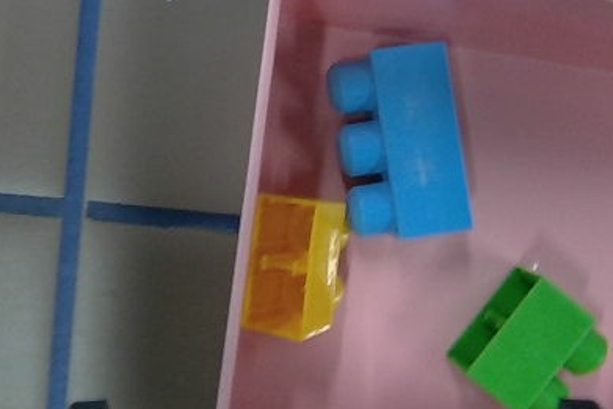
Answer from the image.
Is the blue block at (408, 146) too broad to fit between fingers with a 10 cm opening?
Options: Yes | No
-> No
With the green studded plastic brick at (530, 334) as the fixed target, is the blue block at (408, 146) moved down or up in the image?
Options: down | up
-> down
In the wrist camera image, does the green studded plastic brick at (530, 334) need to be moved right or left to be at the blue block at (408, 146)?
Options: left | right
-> left
